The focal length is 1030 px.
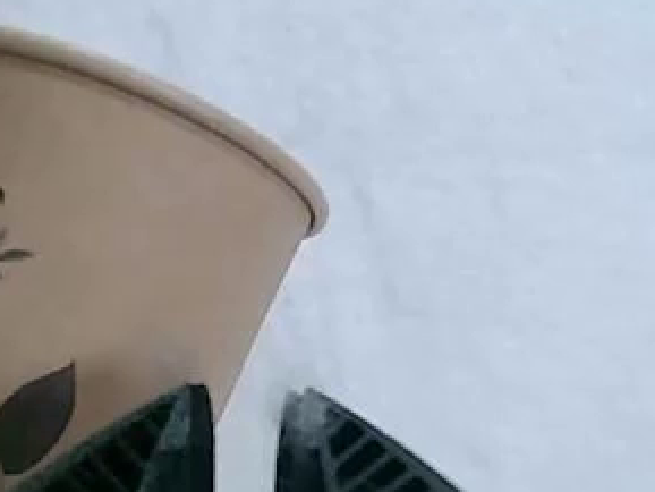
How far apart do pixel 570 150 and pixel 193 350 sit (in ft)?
0.350

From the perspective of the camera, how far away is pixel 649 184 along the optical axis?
0.220m

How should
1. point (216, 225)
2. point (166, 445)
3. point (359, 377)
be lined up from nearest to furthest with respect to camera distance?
point (166, 445), point (216, 225), point (359, 377)

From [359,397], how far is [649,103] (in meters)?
0.088

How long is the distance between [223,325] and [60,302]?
26 millimetres

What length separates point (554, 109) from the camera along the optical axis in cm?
22.0

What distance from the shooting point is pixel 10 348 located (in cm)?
13.1

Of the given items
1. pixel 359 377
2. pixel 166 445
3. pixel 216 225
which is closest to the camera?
pixel 166 445

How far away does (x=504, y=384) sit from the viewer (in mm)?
206

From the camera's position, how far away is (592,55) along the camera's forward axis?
22.4cm

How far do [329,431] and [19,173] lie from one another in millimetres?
52

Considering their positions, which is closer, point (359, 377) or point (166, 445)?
point (166, 445)

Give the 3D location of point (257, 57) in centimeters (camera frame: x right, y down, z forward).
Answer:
(-1.5, -3.9, 21.2)

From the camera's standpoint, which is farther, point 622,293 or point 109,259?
point 622,293

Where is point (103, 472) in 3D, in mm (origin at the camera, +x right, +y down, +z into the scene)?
(-24, 25, 110)

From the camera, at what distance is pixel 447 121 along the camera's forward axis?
21.6 centimetres

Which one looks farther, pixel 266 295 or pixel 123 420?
pixel 266 295

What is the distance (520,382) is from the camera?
8.13 inches

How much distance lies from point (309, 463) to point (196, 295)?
3.0 centimetres

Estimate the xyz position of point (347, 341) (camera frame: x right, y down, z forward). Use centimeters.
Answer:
(0.4, 1.9, 20.3)

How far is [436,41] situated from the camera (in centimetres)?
21.9

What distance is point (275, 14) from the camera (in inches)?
8.46

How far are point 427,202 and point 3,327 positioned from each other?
0.104 m
